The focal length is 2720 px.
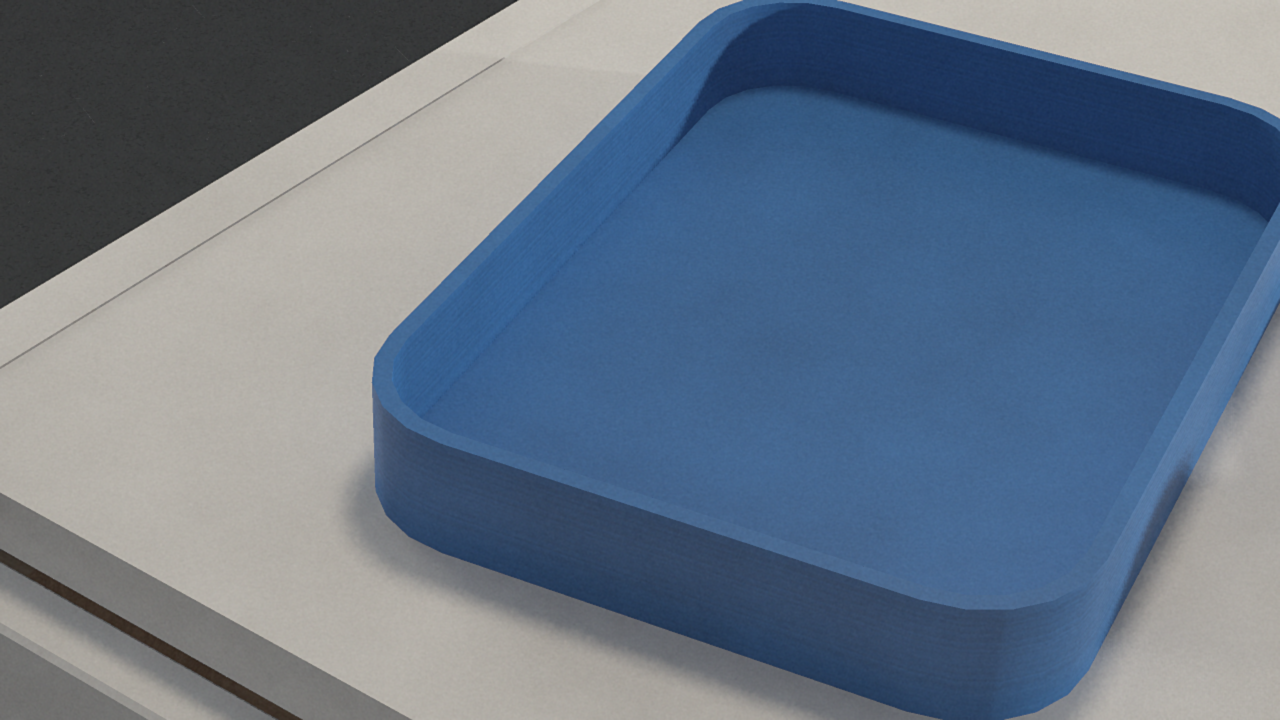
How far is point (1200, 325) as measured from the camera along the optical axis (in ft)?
1.548

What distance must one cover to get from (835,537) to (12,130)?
245.3 cm

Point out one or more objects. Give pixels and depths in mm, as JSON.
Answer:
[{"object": "tray", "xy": [848, 352], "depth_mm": 462}]

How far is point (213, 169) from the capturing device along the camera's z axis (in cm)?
271.8

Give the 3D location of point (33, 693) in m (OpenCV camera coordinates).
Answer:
(-0.096, 0.053, 0.428)

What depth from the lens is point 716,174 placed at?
1.664 ft

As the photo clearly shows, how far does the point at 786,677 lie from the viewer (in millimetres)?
399

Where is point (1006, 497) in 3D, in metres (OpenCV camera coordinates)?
(0.058, 0.022, 0.431)

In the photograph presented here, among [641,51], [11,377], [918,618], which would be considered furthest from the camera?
[641,51]

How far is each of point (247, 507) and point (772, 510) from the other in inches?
3.25

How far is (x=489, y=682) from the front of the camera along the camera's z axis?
397mm

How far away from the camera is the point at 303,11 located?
9.810 feet

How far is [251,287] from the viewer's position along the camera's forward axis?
47.8cm

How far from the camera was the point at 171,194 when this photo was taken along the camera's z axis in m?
2.678

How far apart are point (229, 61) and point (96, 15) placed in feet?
0.598

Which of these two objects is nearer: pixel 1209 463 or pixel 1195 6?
pixel 1209 463

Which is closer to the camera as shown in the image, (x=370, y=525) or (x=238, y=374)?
(x=370, y=525)

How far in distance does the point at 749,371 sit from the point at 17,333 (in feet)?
0.410
